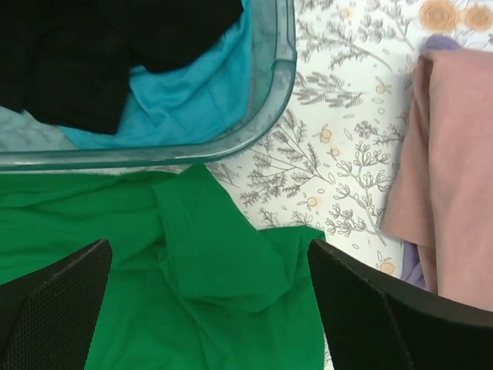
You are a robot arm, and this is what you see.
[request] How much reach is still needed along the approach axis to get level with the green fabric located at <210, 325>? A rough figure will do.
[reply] about 4cm
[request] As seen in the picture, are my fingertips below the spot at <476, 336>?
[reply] no
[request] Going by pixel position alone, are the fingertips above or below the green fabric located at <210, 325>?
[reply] above
